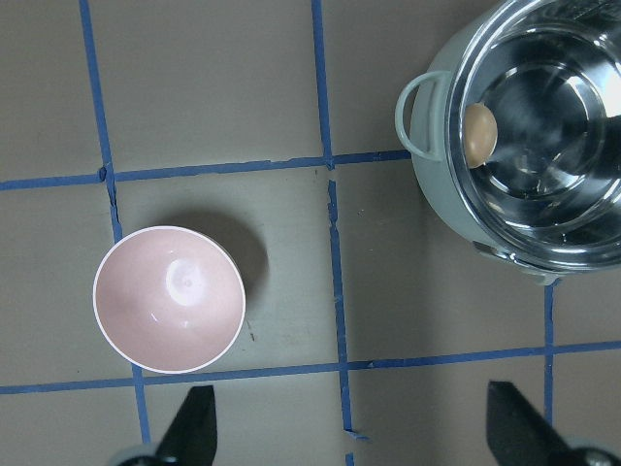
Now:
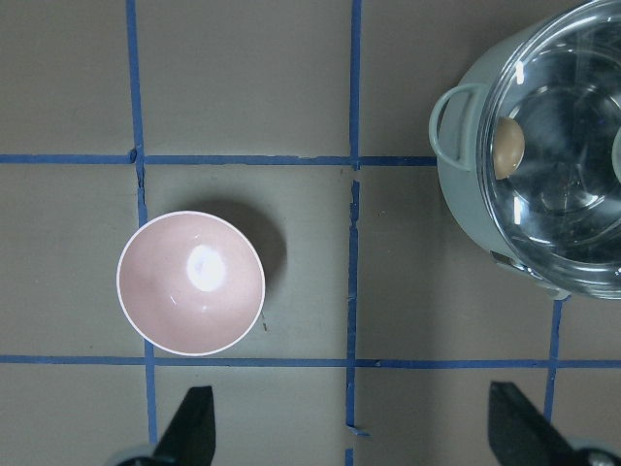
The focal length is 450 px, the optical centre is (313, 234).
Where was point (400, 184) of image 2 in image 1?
[376, 181]
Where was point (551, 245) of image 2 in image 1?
[533, 229]
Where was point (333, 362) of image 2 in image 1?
[325, 367]
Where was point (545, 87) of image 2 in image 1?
[514, 69]
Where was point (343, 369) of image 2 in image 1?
[336, 373]
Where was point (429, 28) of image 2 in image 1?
[392, 19]
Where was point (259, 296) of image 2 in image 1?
[241, 306]
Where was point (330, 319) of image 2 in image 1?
[318, 324]
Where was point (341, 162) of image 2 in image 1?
[314, 163]
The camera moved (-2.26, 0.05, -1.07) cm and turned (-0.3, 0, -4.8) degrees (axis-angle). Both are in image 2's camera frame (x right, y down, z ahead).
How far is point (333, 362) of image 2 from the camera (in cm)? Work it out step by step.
Same point in image 1: (325, 367)
Lens distortion: small
With the camera's turn undone = (325, 367) rotated by (0.3, 0, 4.8) degrees = (314, 365)
Parallax in x = 314 - 333 = -19 px
Pixels from centre = 314 - 313 = 1 px
Depth = (focal length * move right - pixels from centre * move ahead) / parallax = (450 * (-2.26) - 1 * (-1.07)) / (-19) = (-1017 - (-1.07)) / (-19) = -1015.93 / (-19) = 53.5 cm
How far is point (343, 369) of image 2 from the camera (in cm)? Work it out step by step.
Same point in image 1: (336, 373)
Lens distortion: small
With the camera's turn undone = (336, 373) rotated by (0.3, 0, 4.8) degrees = (324, 372)
Parallax in x = 324 - 343 = -19 px
Pixels from centre = 324 - 313 = 11 px
Depth = (focal length * move right - pixels from centre * move ahead) / parallax = (450 * (-2.26) - 11 * (-1.07)) / (-19) = (-1017 - (-11.77)) / (-19) = -1005.23 / (-19) = 52.9 cm
